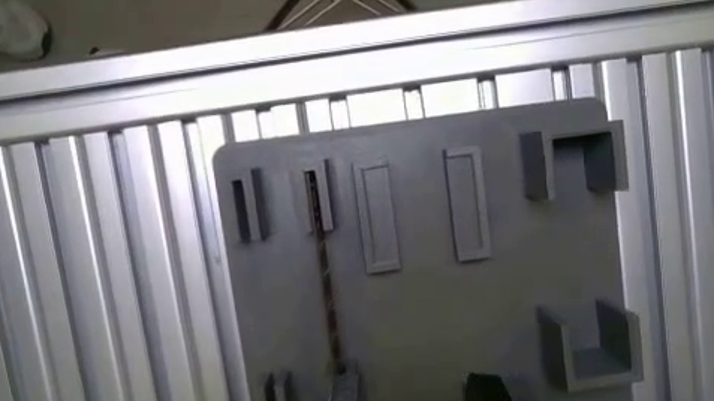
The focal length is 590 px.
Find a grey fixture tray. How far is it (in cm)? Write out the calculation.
Position in the image: (472, 223)
Edges: (241, 339), (621, 289)
Size in pixels = sqrt((621 - 241)^2 + (339 - 289)^2) = 383 px
True size: about 20.6 cm
Distance = focal length * true size / size in pixels = 590 * 20.6 / 383 = 31.7 cm
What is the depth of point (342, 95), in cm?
31.3
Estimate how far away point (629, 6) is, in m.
0.307
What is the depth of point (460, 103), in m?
0.312
